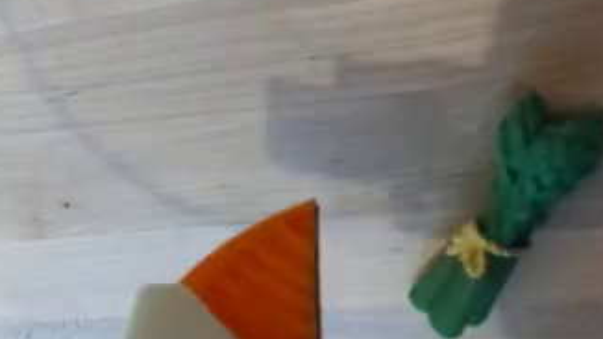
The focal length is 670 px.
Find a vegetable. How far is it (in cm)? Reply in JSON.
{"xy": [505, 217], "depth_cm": 23.1}
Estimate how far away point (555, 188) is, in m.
0.218
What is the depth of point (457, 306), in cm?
25.2
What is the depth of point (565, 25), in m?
0.215
